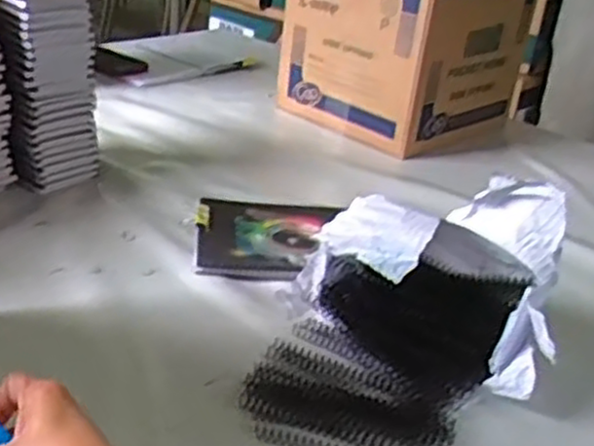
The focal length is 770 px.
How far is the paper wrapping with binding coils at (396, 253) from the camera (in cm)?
67.6
